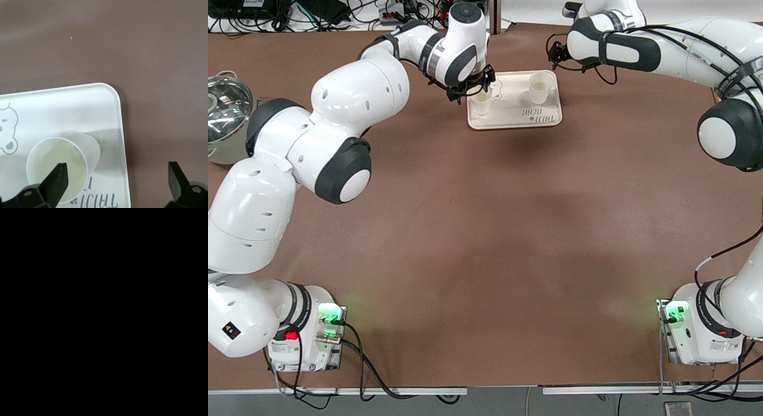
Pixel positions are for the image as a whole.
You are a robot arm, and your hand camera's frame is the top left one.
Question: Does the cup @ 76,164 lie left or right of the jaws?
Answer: Left.

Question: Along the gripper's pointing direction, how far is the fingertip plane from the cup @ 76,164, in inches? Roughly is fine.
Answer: Roughly 4 in.

